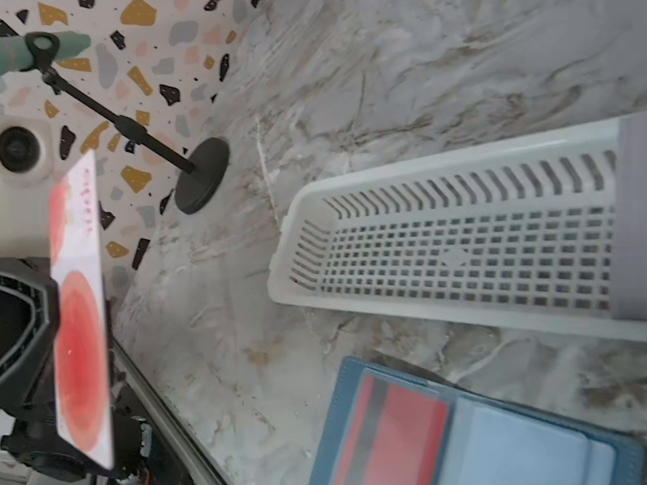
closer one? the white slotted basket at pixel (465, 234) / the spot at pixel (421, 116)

white slotted basket at pixel (465, 234)

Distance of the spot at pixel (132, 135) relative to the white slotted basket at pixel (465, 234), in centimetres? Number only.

42.2

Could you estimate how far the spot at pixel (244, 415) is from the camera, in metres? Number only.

0.405

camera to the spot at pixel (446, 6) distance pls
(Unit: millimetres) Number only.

460

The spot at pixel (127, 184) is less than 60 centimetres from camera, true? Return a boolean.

False

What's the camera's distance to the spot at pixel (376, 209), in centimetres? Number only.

40.6

